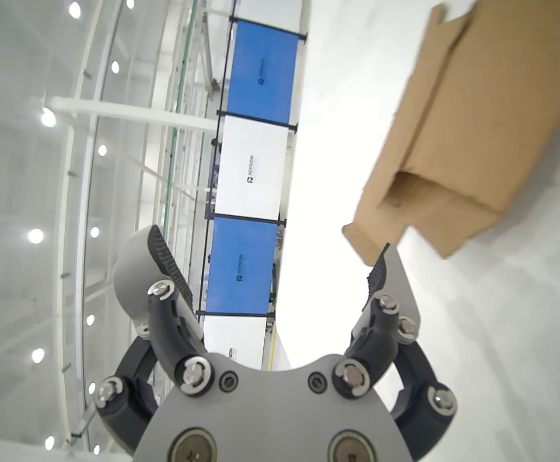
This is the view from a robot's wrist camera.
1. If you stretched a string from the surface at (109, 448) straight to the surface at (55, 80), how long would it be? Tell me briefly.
That's roughly 21.3 feet.
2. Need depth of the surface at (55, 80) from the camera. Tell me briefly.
It's 9.9 feet away.
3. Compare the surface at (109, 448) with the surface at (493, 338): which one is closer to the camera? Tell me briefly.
That would be the surface at (493, 338).
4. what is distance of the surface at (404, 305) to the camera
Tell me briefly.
Maybe 0.3 feet.
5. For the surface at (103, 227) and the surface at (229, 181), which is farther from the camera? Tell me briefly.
The surface at (103, 227), it's more distant.
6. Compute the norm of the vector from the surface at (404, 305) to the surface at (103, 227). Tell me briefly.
Roughly 17.4 feet.
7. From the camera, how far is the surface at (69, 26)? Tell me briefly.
The depth is 9.9 feet.
